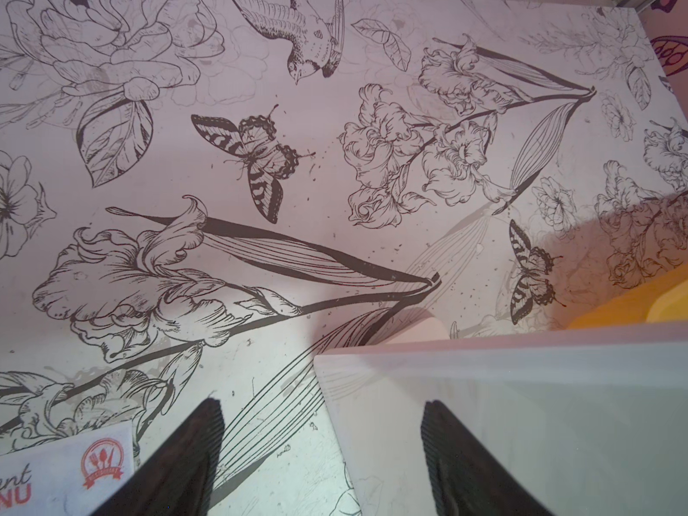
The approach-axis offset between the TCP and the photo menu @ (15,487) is 2.1 cm.
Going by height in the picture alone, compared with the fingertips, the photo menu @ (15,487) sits lower.
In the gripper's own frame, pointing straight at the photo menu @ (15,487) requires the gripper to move down.
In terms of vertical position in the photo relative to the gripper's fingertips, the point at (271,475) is further down.
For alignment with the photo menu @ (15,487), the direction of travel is left.
